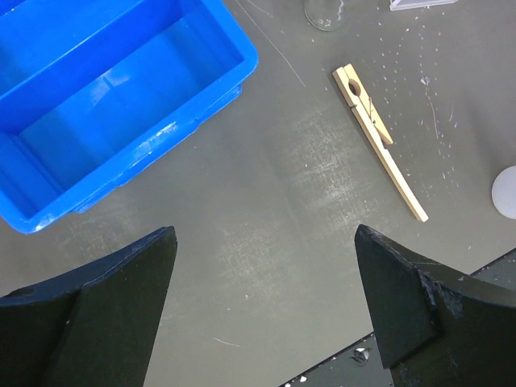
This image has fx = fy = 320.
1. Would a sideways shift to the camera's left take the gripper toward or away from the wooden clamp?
Away from.
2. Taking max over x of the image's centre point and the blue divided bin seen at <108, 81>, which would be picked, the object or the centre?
The centre.
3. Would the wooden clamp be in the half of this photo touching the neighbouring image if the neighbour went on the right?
Yes.
